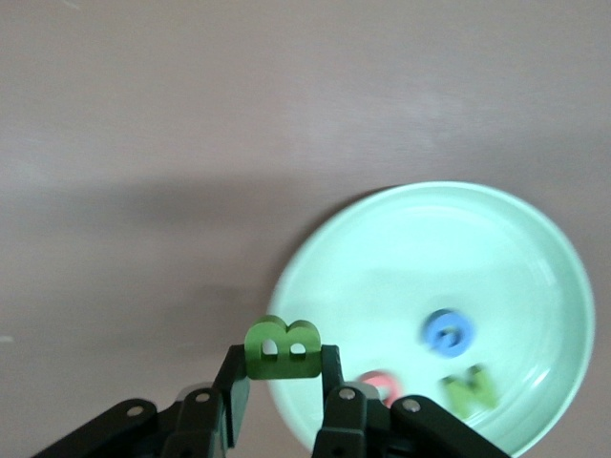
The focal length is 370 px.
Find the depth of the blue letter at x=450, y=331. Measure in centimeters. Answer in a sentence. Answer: The blue letter at x=450, y=331 appears at a camera distance of 24.1 centimeters.
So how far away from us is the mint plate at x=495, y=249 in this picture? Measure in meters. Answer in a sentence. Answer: The camera is separated from the mint plate at x=495, y=249 by 0.234 meters.
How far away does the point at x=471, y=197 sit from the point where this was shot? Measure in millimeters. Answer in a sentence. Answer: From the lens, the point at x=471, y=197 is about 215 millimeters away.
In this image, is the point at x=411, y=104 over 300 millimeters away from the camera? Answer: no
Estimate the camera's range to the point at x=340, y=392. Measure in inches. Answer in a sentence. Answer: Seen from the camera, the point at x=340, y=392 lies at a depth of 4.6 inches.
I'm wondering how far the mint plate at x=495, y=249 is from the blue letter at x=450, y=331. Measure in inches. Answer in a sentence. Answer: The distance of the blue letter at x=450, y=331 from the mint plate at x=495, y=249 is about 2.4 inches.
